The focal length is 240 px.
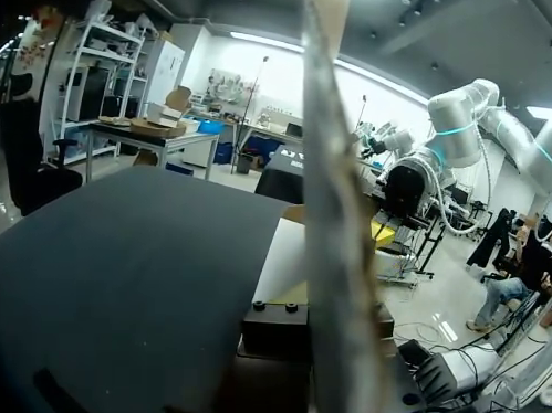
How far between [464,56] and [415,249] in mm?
3523

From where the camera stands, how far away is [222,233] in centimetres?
46.2

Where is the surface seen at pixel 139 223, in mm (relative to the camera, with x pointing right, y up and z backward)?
(-271, -34, -402)

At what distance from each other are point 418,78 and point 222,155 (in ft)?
13.947

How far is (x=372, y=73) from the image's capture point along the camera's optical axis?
12.482ft

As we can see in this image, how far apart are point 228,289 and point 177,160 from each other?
348.0 cm

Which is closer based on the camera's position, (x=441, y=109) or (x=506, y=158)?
(x=441, y=109)

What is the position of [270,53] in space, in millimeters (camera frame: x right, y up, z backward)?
(-245, 3139, -4061)

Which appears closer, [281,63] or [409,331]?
[409,331]

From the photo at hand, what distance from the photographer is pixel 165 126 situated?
1.275 m

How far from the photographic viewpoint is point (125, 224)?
0.381m

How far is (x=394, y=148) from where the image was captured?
4.174ft

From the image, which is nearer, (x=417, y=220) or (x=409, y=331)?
(x=417, y=220)

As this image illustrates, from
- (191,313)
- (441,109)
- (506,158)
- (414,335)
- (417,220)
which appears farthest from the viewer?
(506,158)

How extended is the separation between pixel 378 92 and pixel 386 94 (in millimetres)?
199

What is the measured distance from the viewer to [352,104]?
439.0cm

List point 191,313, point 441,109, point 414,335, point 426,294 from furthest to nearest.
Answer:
point 426,294, point 414,335, point 441,109, point 191,313

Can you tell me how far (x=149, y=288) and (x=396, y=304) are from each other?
1.717 metres

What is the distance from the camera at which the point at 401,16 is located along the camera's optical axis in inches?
89.56

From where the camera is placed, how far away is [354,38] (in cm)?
345.0

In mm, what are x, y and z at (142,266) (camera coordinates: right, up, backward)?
(-207, -90, -304)

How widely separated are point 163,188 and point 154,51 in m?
3.469

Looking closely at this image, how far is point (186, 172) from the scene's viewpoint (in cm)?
217.6
